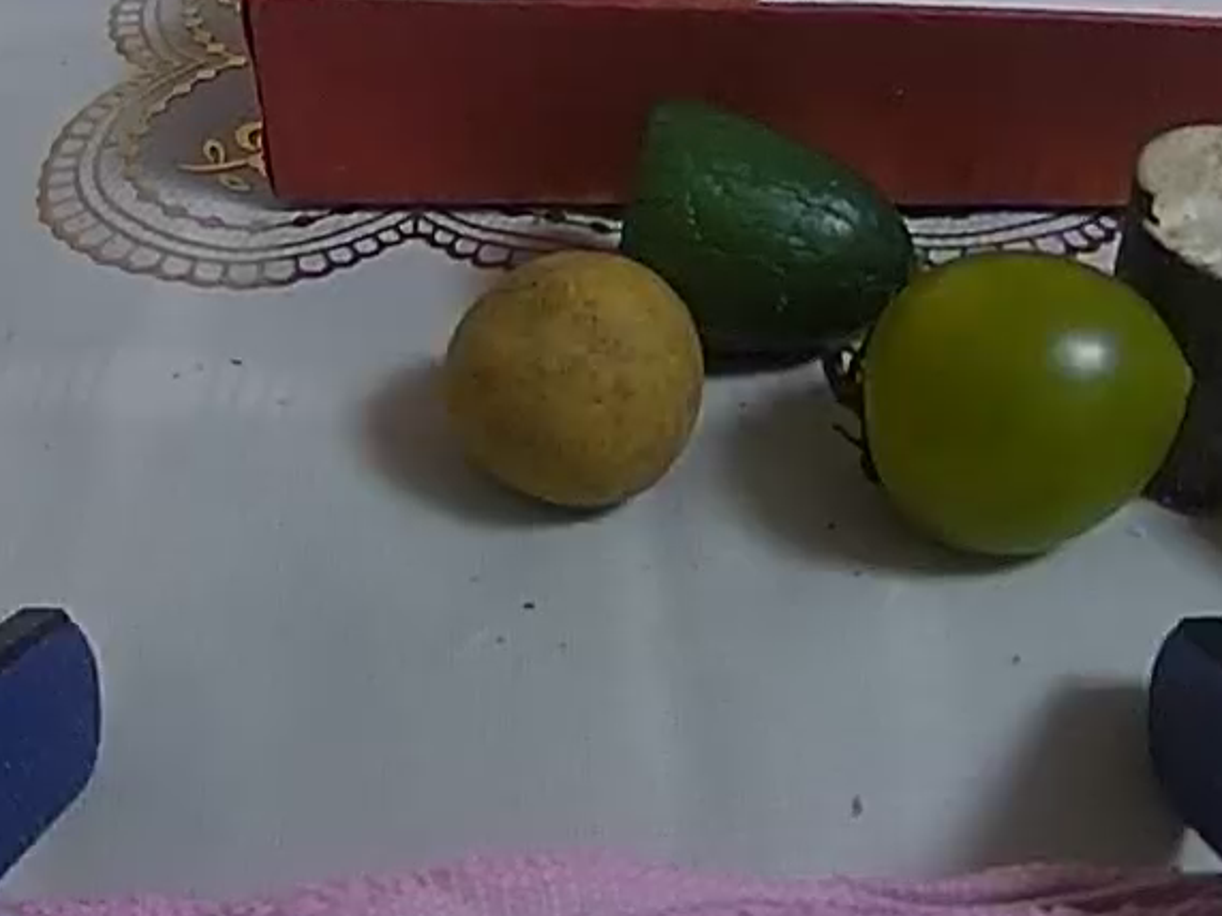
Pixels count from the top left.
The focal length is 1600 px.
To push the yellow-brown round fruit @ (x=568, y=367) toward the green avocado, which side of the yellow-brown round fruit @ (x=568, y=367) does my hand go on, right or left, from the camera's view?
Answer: left
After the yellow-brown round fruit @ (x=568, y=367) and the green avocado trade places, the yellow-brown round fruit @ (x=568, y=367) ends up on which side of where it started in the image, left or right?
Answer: right
